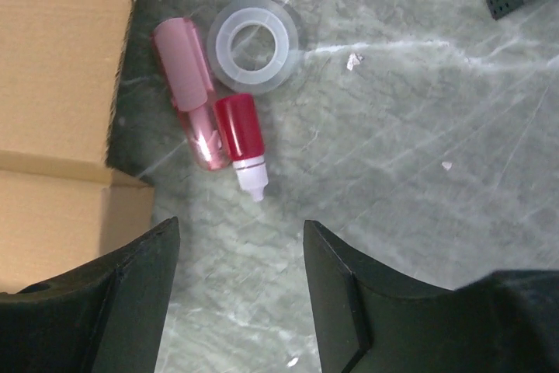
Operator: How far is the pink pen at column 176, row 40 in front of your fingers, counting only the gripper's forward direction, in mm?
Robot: 93 mm in the pointing direction.
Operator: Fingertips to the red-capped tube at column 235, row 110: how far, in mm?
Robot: 65 mm away.
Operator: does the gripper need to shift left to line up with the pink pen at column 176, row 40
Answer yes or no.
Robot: Yes
